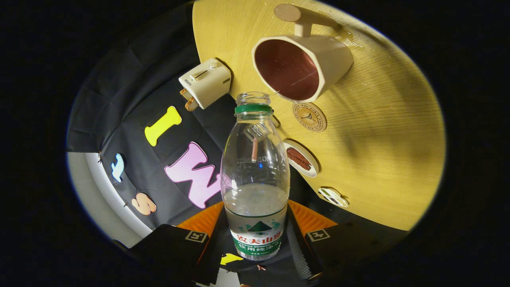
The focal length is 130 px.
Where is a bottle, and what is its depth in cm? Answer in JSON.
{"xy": [255, 175], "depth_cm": 9.1}
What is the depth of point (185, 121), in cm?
64.7
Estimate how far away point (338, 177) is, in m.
0.369
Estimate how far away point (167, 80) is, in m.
0.634
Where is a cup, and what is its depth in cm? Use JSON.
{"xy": [301, 67], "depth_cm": 14.6}
